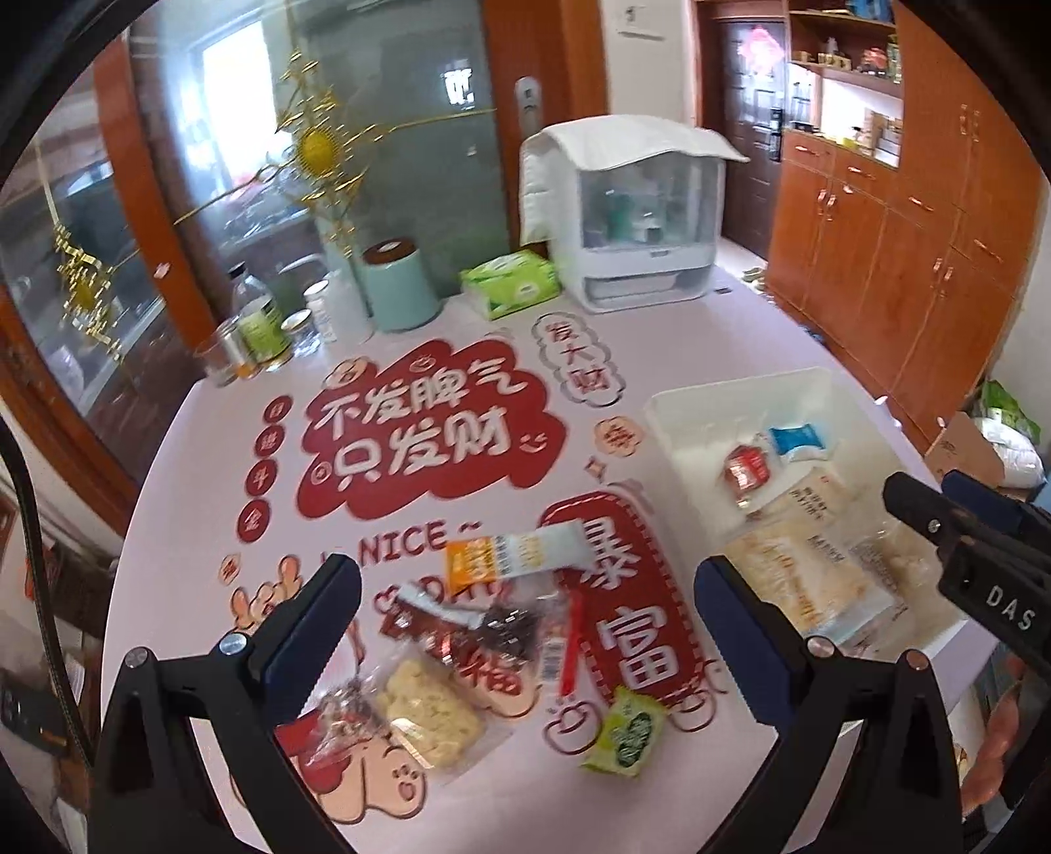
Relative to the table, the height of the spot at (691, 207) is 16.2 centimetres.
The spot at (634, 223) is 13.9 centimetres above the table.
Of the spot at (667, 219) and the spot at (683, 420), the spot at (667, 219) is higher.
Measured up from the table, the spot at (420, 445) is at 0.0 centimetres.
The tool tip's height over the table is 19.4 centimetres.
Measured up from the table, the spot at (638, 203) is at 16.8 centimetres.
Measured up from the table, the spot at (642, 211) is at 15.5 centimetres.
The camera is 31.4 centimetres above the table.
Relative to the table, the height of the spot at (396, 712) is 3.0 centimetres.
